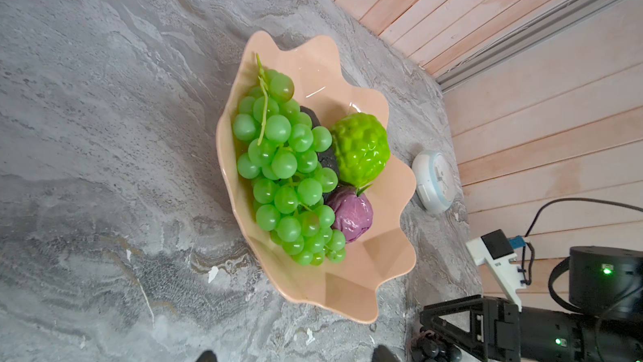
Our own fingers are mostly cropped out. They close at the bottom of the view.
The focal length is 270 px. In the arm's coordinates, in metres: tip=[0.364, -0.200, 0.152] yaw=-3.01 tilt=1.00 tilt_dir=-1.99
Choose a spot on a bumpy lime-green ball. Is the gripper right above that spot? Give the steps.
Bumpy lime-green ball: pixel (360, 140)
Where the gripper would land: (175, 332)
Offset right in the image ≈ 0.118 m
Offset up in the image ≈ 0.150 m
Image right, in the arm's axes = (cos(yaw), sin(yaw)) = (cos(-3.01), sin(-3.01)) = (-0.991, -0.131)
Image up, in the arm's axes = (-sin(yaw), cos(yaw)) = (0.131, -0.991)
Move = offset right × image right + offset up × image up = 0.118 × (-0.991, -0.131) + 0.150 × (0.131, -0.991) = (-0.097, -0.164) m
Goal = tip + move = (0.364, -0.200) + (-0.097, -0.164) = (0.267, -0.364) m
Length of the move = √((-0.097)² + (-0.164)²) = 0.191 m
Lined up (within 0.02 m)? 0.191 ≥ 0.02, so no
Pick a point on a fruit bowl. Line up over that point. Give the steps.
Fruit bowl: pixel (341, 286)
Where the gripper would land: (175, 332)
Offset right in the image ≈ 0.129 m
Offset up in the image ≈ 0.032 m
Image right, in the arm's axes = (cos(yaw), sin(yaw)) = (cos(-3.01), sin(-3.01)) = (-0.991, -0.131)
Image up, in the arm's axes = (-sin(yaw), cos(yaw)) = (0.131, -0.991)
Move = offset right × image right + offset up × image up = 0.129 × (-0.991, -0.131) + 0.032 × (0.131, -0.991) = (-0.124, -0.049) m
Goal = tip + move = (0.364, -0.200) + (-0.124, -0.049) = (0.240, -0.249) m
Length of the move = √((-0.124)² + (-0.049)²) = 0.133 m
Lined up before moving (within 0.02 m)? 0.133 ≥ 0.02, so no
